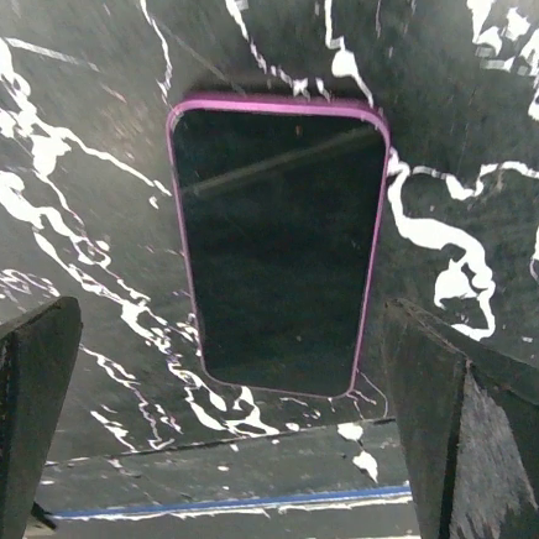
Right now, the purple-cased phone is 65 millimeters from the gripper tips.
